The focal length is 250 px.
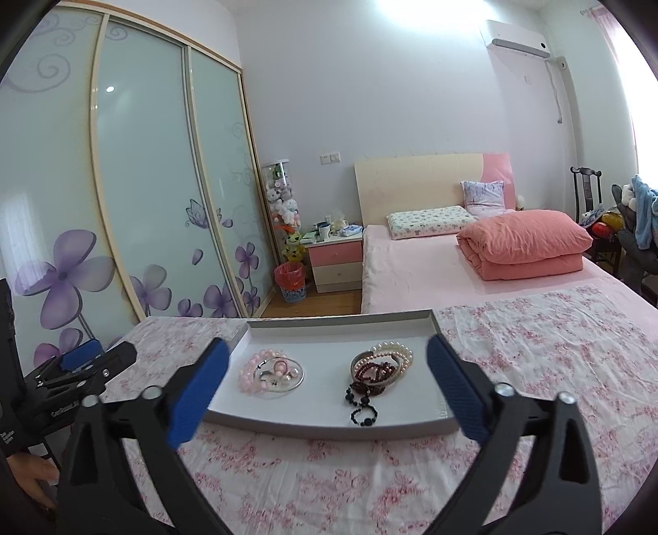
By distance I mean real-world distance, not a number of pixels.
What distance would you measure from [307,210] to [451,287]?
5.222 feet

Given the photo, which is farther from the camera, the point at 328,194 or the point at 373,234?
the point at 328,194

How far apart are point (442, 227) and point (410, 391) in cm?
162.6

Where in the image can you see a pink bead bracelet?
(252, 373)

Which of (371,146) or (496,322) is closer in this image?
(496,322)

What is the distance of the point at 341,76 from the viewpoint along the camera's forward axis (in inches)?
71.09

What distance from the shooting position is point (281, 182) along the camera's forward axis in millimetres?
2061

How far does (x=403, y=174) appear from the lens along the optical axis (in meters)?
2.004

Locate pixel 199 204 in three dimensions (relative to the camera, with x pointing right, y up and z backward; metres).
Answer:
(-0.822, 0.397, -1.435)

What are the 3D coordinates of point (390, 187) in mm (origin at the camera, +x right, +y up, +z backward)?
(524, 681, -2057)

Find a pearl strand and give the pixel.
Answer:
(395, 348)

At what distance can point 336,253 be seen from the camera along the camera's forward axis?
2.050m

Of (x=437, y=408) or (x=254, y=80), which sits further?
(x=254, y=80)

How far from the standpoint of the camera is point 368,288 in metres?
1.225

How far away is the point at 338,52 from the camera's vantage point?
1.705m

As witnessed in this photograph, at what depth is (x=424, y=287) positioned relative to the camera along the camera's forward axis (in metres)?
1.108

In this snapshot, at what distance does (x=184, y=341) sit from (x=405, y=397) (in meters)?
0.449

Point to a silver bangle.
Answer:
(297, 376)

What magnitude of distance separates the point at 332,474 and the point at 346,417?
79mm

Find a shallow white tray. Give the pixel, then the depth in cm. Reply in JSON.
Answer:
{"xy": [432, 324], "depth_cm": 36.7}

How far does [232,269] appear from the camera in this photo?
5.645ft

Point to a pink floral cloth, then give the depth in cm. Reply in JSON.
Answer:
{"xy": [535, 349], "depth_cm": 26.4}

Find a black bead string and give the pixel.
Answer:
(362, 405)
